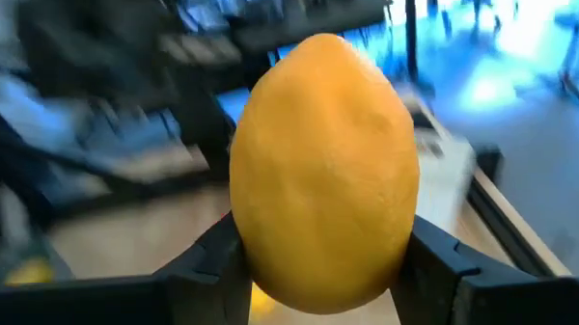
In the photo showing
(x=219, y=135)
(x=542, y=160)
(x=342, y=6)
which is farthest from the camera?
(x=542, y=160)

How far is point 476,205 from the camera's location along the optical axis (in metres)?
0.403

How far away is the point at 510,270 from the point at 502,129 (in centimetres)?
202.5

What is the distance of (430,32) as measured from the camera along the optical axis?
2991 mm

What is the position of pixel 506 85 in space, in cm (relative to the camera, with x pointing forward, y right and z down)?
(203.1, 144.0, -51.4)

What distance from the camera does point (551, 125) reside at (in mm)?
1646

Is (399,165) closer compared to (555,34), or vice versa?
(399,165)

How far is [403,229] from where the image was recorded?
74 mm

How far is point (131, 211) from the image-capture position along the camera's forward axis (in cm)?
60.2

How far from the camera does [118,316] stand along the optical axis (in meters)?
0.035

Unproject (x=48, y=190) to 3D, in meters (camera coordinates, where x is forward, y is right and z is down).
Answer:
(0.606, -0.463, 0.054)

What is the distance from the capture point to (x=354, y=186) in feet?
0.221

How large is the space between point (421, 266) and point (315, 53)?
0.057 meters

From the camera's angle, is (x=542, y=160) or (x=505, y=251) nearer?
(x=505, y=251)

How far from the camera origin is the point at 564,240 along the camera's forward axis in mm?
1151

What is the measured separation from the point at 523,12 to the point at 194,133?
3512mm

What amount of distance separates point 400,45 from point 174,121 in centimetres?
261.9

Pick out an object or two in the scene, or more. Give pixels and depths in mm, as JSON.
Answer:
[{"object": "fruit", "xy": [321, 170], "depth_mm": 66}]
